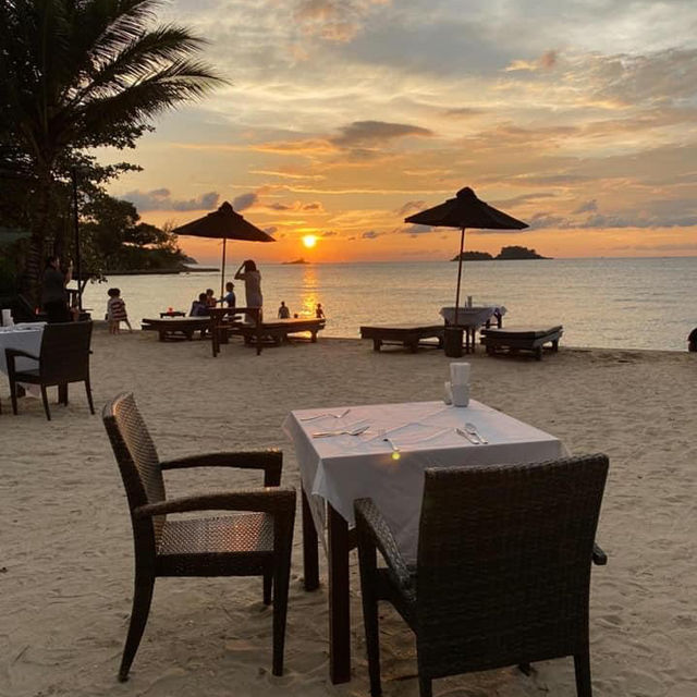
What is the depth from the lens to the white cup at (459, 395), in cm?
304.1
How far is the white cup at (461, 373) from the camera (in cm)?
300.8
